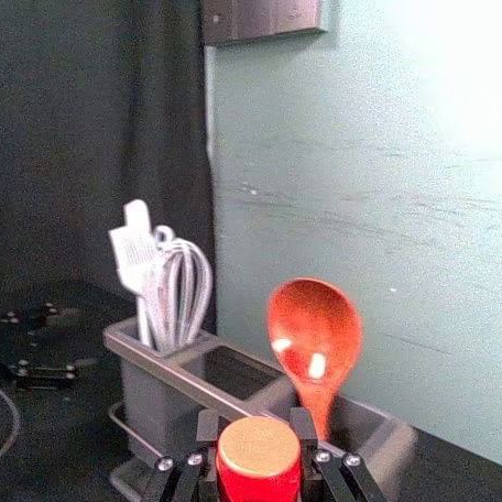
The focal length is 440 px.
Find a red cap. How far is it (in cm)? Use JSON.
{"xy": [259, 464], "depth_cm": 12.1}
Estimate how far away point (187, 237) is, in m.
1.002
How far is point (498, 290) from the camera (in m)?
0.673
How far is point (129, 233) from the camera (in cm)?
33.3
